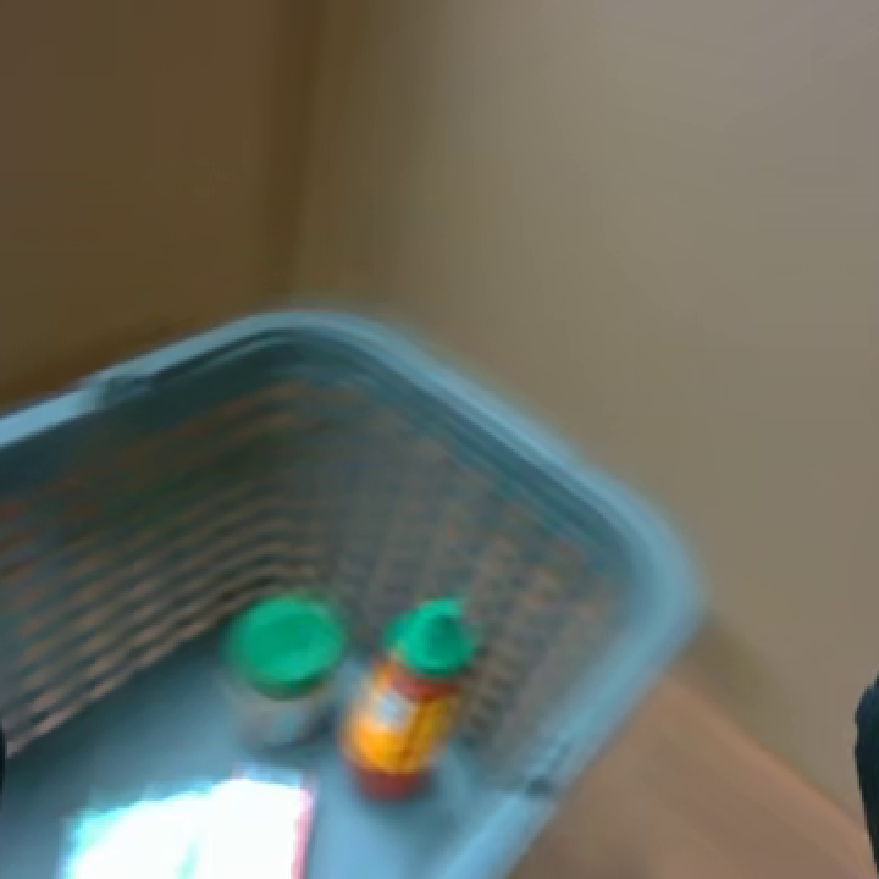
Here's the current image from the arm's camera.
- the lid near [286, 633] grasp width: 7.0 cm
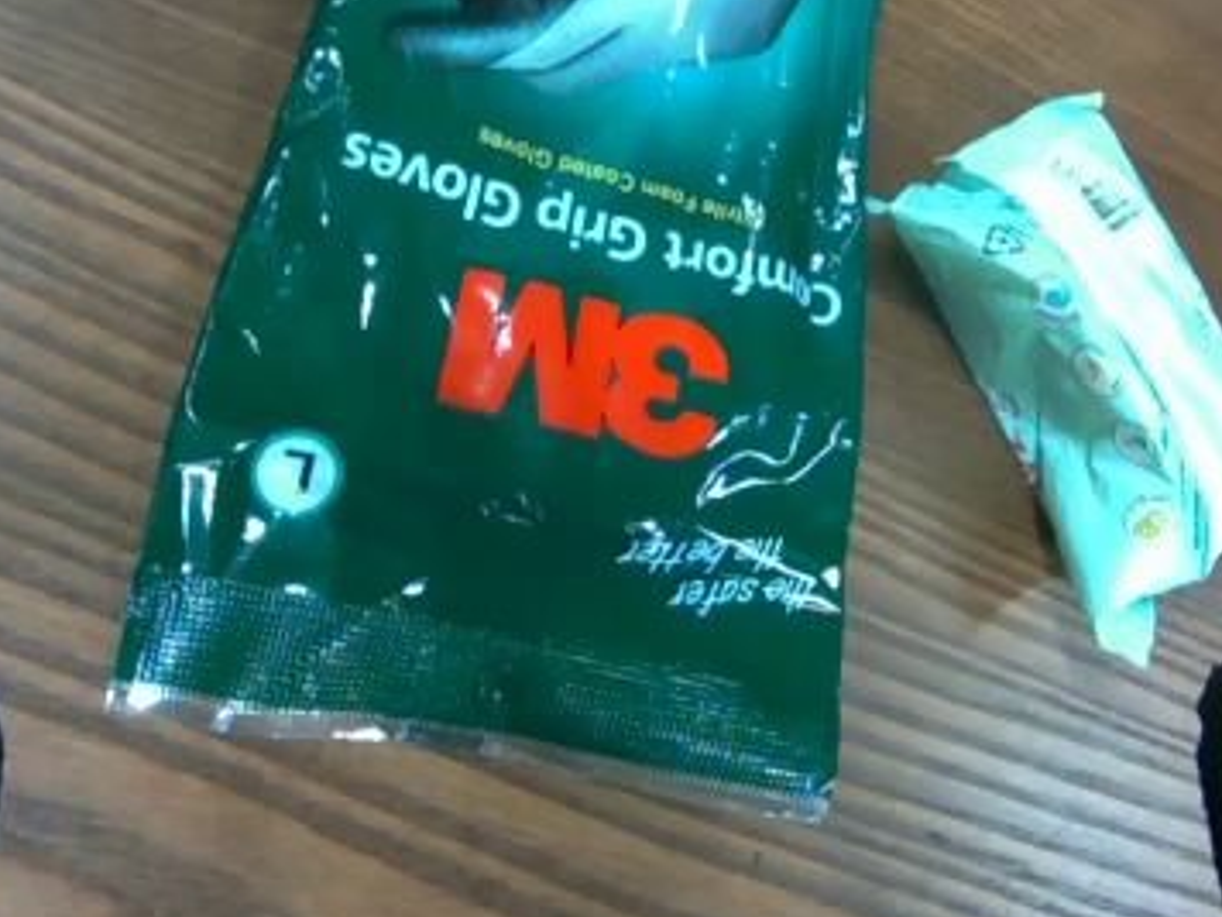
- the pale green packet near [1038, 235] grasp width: 5.3 cm
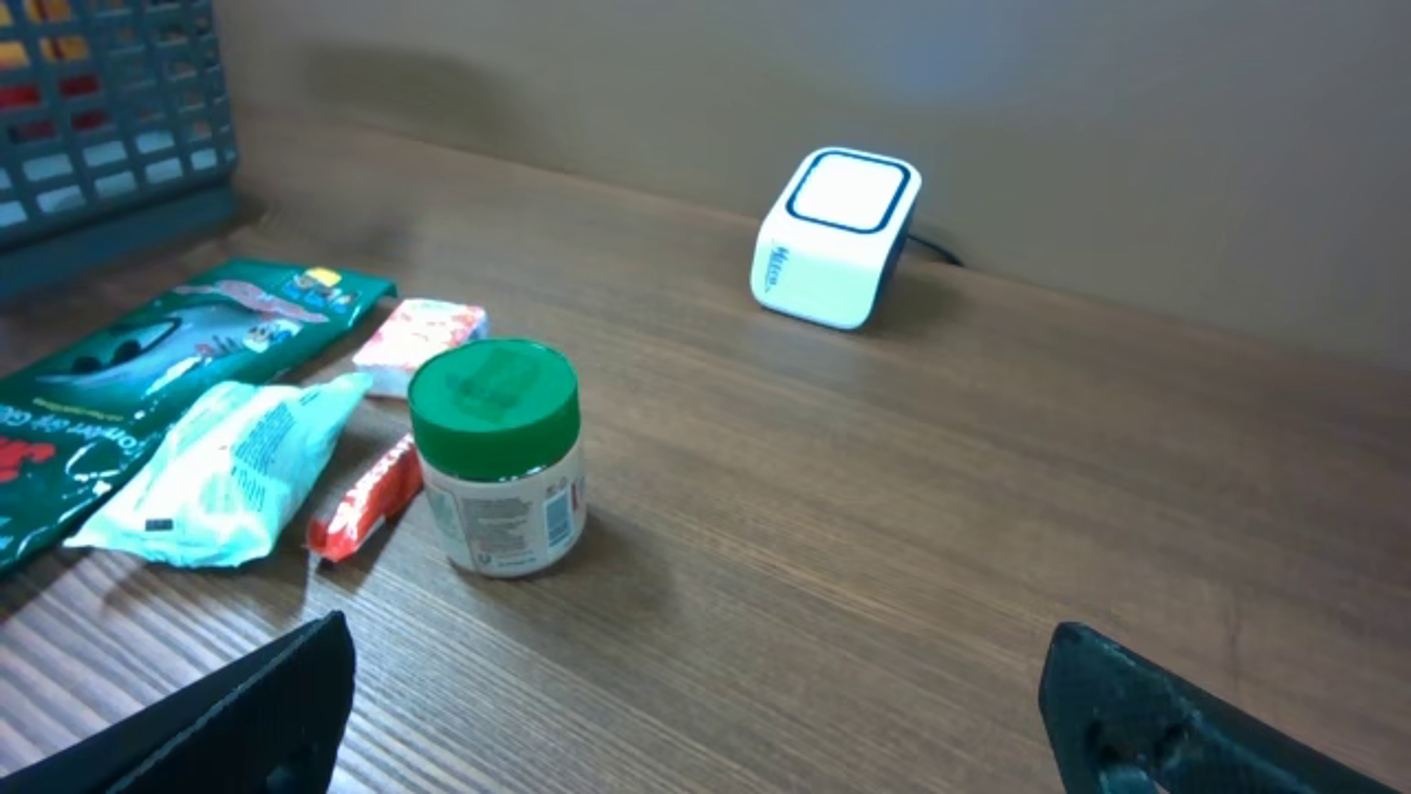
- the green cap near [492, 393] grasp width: 6.1 cm
